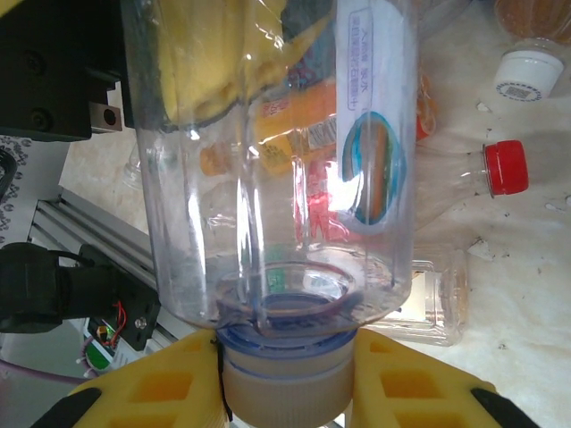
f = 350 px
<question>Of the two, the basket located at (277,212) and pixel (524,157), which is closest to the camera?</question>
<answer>not in this picture</answer>
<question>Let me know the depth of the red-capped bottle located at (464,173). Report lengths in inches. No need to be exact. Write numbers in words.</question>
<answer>nine inches</answer>
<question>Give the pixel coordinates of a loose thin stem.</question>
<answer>loose thin stem not visible</answer>
